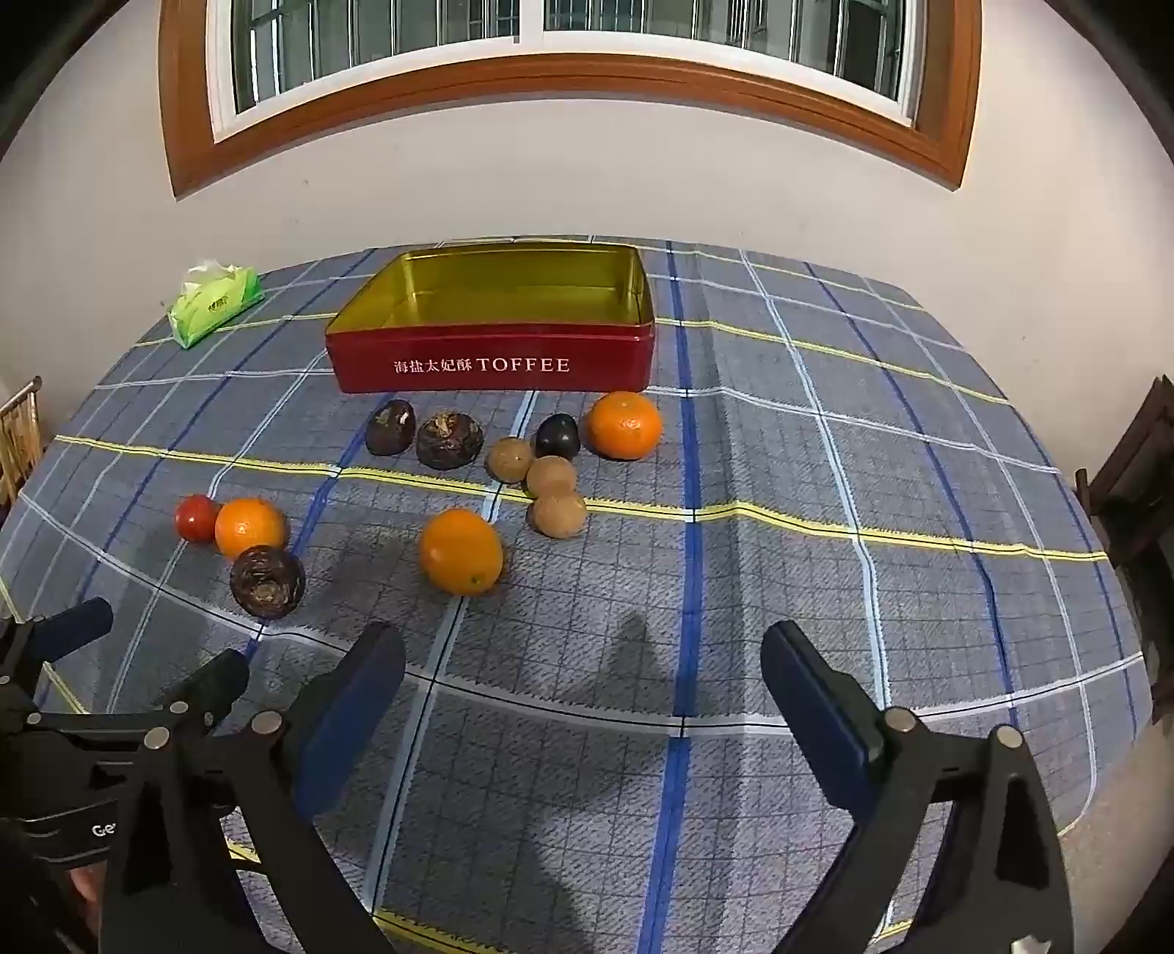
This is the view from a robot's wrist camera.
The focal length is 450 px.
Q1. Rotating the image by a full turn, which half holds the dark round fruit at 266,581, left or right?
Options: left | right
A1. left

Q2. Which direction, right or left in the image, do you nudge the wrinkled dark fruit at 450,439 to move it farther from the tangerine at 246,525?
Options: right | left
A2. right

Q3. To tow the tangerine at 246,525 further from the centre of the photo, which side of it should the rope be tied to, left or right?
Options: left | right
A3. left

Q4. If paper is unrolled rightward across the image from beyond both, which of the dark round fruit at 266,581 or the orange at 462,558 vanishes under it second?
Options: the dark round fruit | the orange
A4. the orange

